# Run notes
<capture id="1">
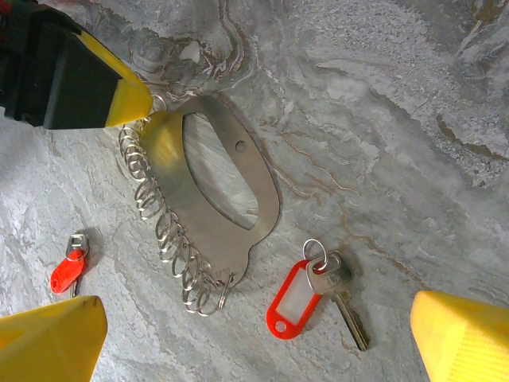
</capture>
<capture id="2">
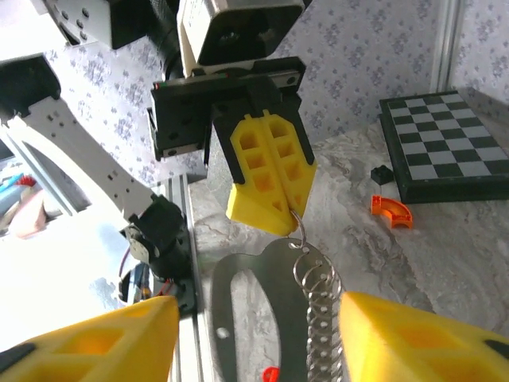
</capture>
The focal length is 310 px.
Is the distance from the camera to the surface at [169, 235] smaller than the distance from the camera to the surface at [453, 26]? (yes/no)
Yes.

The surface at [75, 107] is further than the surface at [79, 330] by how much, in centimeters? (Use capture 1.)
11.2

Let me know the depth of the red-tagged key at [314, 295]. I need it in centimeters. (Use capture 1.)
17.5

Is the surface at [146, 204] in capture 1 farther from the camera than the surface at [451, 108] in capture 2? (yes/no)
No.

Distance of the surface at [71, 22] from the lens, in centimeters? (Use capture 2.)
23.1

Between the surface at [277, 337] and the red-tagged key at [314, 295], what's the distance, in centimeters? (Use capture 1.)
3.2

